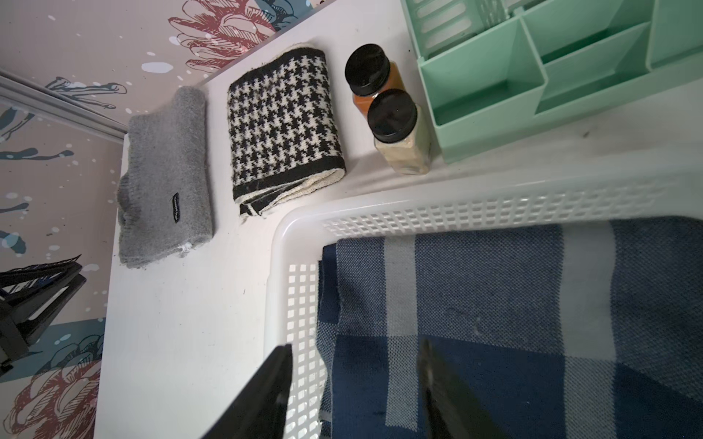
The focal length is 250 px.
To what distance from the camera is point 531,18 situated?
19.8 cm

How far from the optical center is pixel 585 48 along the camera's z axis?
19.5cm

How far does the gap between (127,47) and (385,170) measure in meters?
0.589

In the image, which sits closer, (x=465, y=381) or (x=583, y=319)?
(x=583, y=319)

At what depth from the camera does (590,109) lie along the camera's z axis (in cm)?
22.7

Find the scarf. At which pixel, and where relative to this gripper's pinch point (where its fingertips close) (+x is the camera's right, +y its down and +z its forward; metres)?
(495, 304), offset (0.125, 0.020, 0.120)

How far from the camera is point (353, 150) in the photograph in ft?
1.140

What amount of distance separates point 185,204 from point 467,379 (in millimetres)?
463

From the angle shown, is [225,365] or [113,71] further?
[113,71]

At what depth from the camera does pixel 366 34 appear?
14.62 inches

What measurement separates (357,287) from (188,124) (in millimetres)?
435

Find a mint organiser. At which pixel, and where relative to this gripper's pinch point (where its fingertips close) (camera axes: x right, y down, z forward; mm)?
[533,75], offset (147, -158, 104)

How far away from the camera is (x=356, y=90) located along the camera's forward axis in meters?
0.239

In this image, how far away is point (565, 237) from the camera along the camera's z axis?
0.195m

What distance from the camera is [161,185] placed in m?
0.462

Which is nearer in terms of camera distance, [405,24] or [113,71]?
[405,24]

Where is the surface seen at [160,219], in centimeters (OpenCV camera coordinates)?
(-34.7, 0.3, 44.6)

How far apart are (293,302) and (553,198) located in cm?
23.1

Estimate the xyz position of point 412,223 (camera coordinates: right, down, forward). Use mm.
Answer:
(57, 5, 230)

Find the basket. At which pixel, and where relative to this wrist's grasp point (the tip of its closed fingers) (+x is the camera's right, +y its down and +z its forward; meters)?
(456, 198), offset (0.078, -0.064, 0.090)
